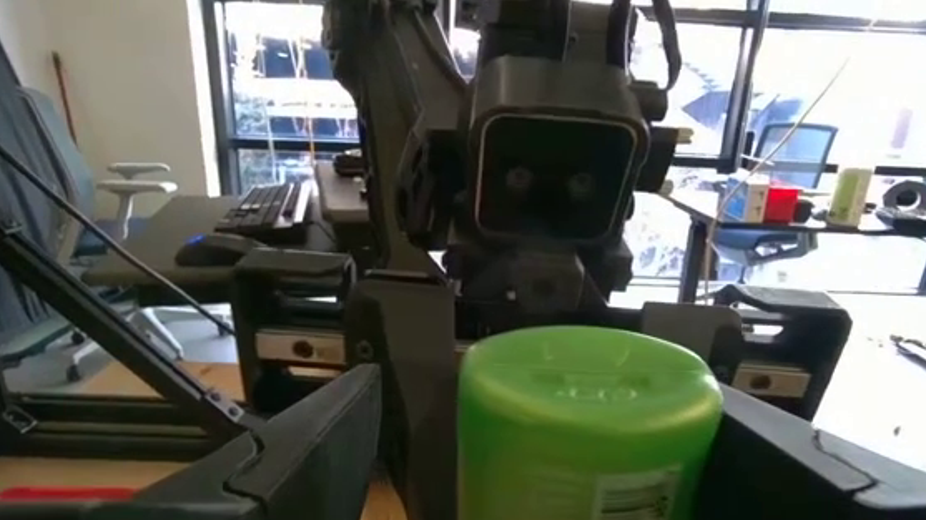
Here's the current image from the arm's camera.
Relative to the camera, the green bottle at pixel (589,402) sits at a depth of 7 cm.
